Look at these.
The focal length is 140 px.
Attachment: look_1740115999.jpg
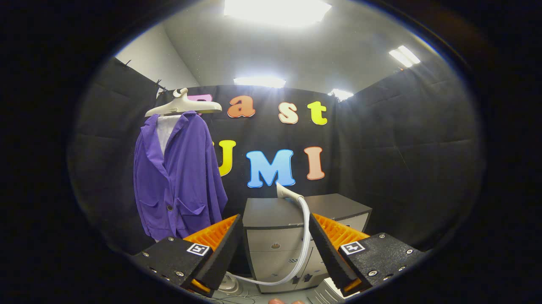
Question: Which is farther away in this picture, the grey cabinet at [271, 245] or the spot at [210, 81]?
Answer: spot at [210, 81]

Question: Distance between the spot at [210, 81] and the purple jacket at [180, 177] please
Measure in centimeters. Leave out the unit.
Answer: 364.9

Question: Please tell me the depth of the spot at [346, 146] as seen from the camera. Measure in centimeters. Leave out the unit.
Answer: 110.2

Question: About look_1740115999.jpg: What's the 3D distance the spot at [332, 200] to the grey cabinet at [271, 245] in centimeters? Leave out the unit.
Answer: 38.2

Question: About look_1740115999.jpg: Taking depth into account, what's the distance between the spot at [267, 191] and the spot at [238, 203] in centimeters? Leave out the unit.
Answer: 23.7

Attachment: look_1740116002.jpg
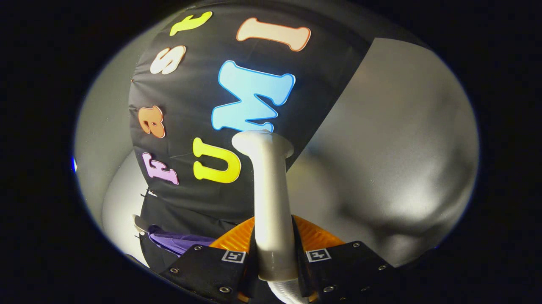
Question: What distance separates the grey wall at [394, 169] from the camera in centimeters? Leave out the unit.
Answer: 12.1

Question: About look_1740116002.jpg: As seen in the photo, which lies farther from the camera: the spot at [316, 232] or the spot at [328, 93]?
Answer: spot at [328, 93]

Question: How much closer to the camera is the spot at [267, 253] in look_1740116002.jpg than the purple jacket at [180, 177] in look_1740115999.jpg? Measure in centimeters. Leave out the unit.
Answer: 28.1

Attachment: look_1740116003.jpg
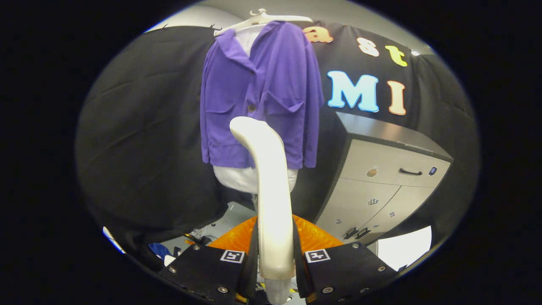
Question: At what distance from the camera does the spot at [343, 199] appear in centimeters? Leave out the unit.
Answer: 46.0

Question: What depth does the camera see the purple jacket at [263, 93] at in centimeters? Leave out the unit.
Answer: 33.0

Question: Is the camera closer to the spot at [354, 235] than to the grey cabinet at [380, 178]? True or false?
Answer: False.

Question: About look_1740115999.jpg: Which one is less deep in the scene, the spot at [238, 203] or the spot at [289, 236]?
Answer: spot at [289, 236]

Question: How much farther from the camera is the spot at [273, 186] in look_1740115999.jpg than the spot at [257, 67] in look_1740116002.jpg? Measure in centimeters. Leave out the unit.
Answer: 57.9

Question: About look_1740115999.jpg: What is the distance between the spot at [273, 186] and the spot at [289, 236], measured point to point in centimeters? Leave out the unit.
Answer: 62.4

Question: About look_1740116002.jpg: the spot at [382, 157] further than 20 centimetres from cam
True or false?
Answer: False.

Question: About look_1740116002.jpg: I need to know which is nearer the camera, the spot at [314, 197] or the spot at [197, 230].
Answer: spot at [314, 197]

